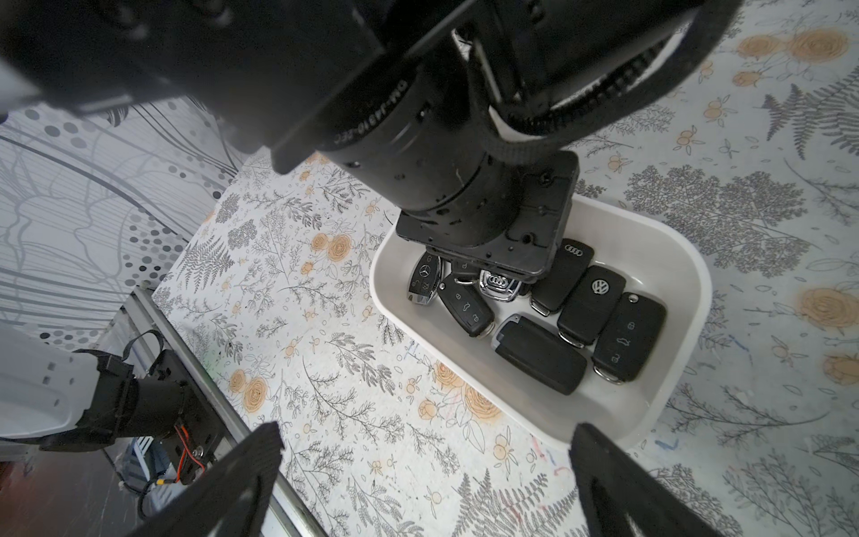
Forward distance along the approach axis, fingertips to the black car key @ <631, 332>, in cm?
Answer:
12.7 centimetres
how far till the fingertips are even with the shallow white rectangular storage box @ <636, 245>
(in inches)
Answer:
6.2 inches
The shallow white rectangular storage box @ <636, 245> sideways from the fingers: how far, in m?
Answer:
0.164 metres to the right
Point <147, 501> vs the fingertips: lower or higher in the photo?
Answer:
lower
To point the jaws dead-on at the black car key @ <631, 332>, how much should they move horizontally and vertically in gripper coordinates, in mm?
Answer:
159 millimetres to the right, then 58 millimetres down
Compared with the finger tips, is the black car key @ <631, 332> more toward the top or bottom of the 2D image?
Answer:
top
